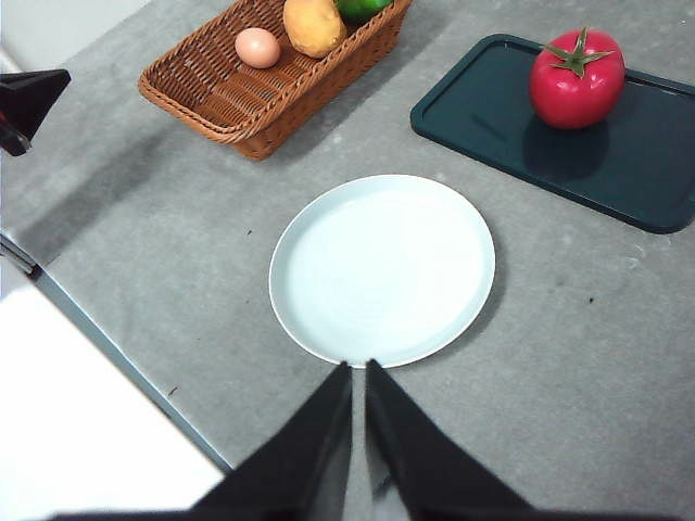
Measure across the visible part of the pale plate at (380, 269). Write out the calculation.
Real span ≈ 18.5 cm
Edges: (268, 271), (494, 271)
Span in the image = 494 − 268 = 226 px
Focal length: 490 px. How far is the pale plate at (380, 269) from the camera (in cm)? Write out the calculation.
Distance = focal length × real span / span in the image = 490 × 18.5 / 226 = 40.1 cm
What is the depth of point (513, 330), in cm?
36.2
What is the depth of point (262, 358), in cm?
39.3
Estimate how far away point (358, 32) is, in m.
0.496
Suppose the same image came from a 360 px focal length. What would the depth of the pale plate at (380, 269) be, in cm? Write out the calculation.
Distance = focal length × real span / span in the image = 360 × 18.5 / 226 = 29.5 cm
